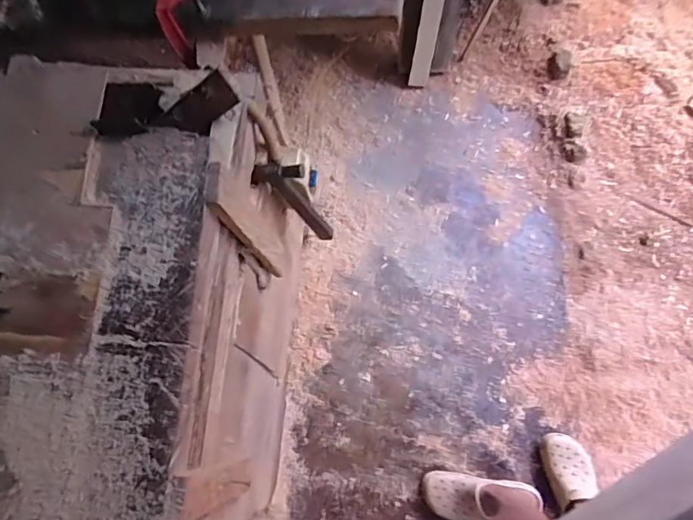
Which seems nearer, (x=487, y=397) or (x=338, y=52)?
(x=487, y=397)

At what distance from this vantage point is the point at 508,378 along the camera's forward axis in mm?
1431

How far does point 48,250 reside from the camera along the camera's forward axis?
73.2cm

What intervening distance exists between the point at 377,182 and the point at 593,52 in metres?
0.88

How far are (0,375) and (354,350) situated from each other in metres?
0.92

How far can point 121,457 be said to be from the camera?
2.077ft

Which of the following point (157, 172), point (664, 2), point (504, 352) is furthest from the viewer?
point (664, 2)

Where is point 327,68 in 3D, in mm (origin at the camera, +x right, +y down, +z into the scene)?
(-63, -638, 1772)

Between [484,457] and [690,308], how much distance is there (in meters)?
0.78

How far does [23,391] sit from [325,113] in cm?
127.7

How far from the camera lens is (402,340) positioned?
1464 mm

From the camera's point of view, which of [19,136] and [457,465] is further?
[457,465]

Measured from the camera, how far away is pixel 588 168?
5.359 ft

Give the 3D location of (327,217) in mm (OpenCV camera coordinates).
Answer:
(-60, -127, 1585)

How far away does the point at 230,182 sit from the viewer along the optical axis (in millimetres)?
777

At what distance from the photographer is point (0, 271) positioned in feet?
2.38

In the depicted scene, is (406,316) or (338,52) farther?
(338,52)

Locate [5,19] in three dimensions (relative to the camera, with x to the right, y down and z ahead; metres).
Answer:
(-0.677, -0.475, 1.047)

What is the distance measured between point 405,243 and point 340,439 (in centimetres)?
60.1

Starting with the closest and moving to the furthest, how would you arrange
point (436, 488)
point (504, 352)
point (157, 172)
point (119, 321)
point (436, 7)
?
point (119, 321) < point (157, 172) < point (436, 488) < point (504, 352) < point (436, 7)

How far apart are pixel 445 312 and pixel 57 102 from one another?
107.8 cm

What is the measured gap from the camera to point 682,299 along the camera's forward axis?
154.9cm

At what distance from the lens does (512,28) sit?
5.900ft
